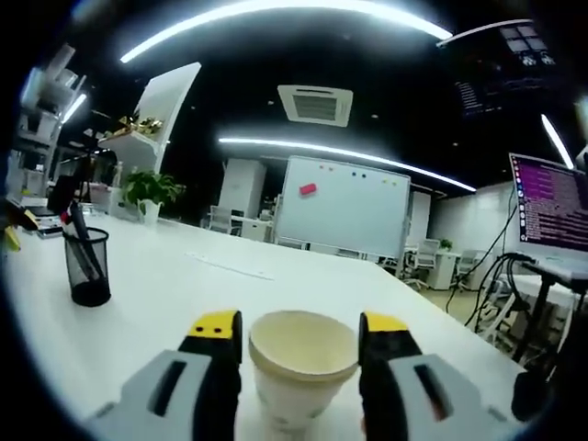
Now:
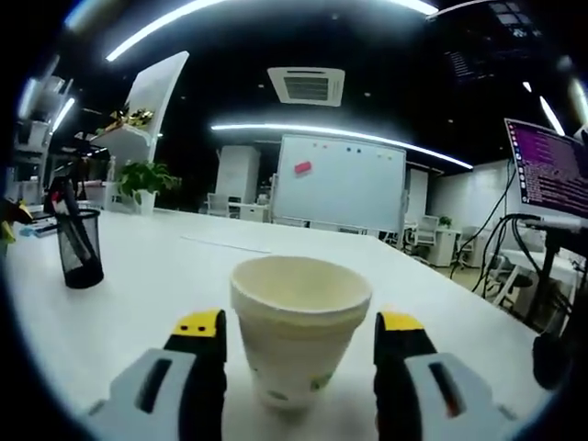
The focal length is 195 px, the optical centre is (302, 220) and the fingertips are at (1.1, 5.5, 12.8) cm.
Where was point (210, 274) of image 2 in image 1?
[212, 295]
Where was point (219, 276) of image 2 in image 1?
[221, 298]
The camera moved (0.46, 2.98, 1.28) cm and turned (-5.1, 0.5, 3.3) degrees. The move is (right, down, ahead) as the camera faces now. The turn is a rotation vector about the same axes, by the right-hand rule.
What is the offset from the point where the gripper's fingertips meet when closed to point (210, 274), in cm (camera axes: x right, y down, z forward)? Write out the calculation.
Same point in image 1: (212, 295)
Lens distortion: too large to triangulate
Depth ~ 29.6 cm
Right of the camera ~ -15.6 cm
Down from the camera ~ 9.2 cm
From the fingertips = (right, down, depth) - fingertips = (-15.6, 9.2, 29.6) - (1.1, 5.5, 12.8) = (-16.7, 3.7, 16.8) cm
Between the fingers? no
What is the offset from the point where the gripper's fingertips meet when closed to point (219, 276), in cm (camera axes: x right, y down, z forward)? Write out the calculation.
Same point in image 1: (221, 298)
Lens distortion: too large to triangulate
Depth ~ 29.4 cm
Right of the camera ~ -13.9 cm
Down from the camera ~ 9.3 cm
From the fingertips = (right, down, depth) - fingertips = (-13.9, 9.3, 29.4) - (1.1, 5.5, 12.8) = (-15.0, 3.8, 16.6) cm
Between the fingers? no
